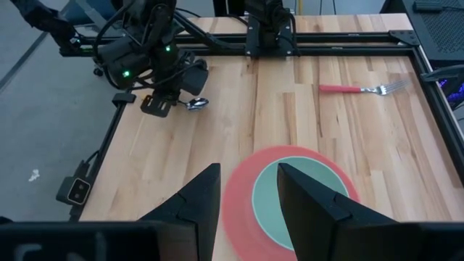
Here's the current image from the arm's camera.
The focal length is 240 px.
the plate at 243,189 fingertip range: 357 mm
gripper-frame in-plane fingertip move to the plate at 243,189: right: 15 mm; down: 207 mm
